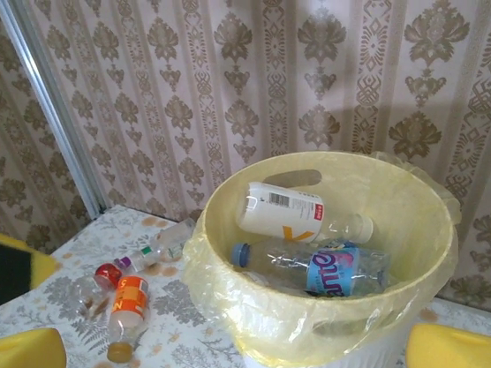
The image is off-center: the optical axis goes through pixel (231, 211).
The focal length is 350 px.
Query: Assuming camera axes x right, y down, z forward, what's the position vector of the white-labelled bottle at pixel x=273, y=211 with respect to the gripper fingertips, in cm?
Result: [5.0, -3.6, 33.2]
